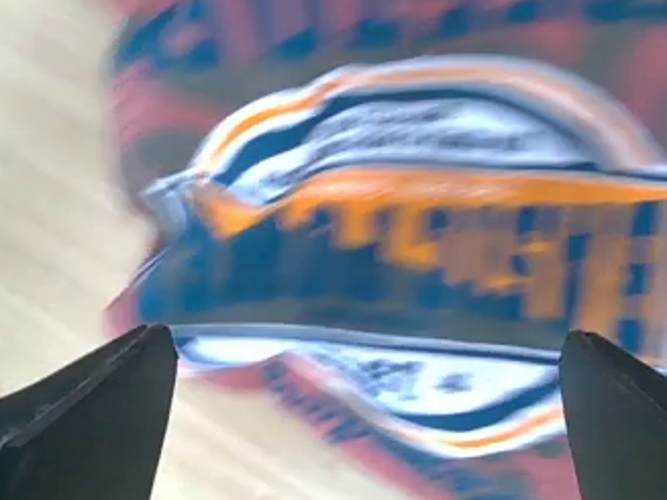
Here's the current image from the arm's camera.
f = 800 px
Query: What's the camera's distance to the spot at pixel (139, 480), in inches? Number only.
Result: 5.4
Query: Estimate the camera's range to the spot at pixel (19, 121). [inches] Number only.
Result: 12.5
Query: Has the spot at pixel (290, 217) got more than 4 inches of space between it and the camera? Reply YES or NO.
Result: YES.
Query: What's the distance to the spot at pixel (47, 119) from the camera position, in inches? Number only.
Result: 12.3
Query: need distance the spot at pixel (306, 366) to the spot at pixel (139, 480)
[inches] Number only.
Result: 4.4
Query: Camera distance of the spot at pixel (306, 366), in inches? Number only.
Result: 9.7
